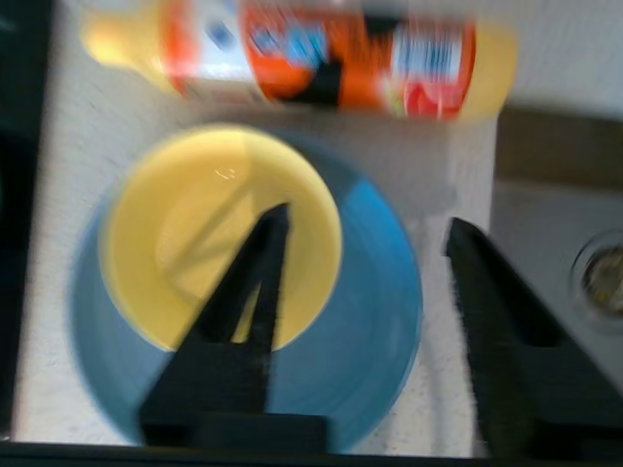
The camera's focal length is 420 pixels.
The z-distance from the camera to the spot at pixel [193, 211] is two hundred fifty-one millimetres.
The spot at pixel [363, 97] is at a depth of two hundred thirty millimetres.
The distance from the camera to the spot at pixel [419, 296] comes out to two hundred fifty millimetres.
The spot at pixel [442, 161] sits two hundred sixty-seven millimetres from the camera.
The z-distance from the camera to the spot at pixel [4, 348] is two hundred fifty-five millimetres.
From the lens, the spot at pixel [411, 282] is about two hundred fifty-two millimetres away.
